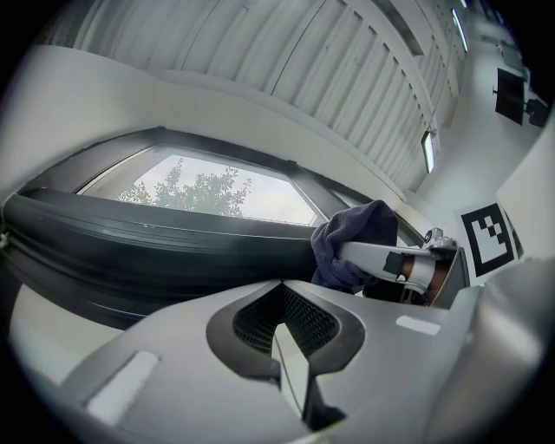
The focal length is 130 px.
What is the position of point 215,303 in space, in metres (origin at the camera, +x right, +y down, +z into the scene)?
(-0.038, 0.051, 0.066)

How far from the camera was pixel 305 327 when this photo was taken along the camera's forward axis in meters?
0.075

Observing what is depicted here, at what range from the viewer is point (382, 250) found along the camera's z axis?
0.099 meters

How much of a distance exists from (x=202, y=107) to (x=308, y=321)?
100.2 cm

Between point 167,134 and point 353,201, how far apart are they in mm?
1620

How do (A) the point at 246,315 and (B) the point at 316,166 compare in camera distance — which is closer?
(A) the point at 246,315

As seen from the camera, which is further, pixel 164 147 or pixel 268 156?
pixel 268 156

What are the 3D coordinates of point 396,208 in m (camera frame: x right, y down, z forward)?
(2.081, -0.196, 1.834)

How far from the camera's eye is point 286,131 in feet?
2.671

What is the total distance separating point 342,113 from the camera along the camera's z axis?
0.945 meters

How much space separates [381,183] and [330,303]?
1964 millimetres

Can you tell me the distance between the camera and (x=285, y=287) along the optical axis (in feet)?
0.317

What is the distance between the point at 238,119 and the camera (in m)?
0.683

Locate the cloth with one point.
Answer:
(328, 249)

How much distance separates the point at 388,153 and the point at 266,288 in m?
2.186

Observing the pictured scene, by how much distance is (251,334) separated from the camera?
0.066m

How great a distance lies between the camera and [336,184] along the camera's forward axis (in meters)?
1.186

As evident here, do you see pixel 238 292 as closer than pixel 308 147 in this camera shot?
Yes
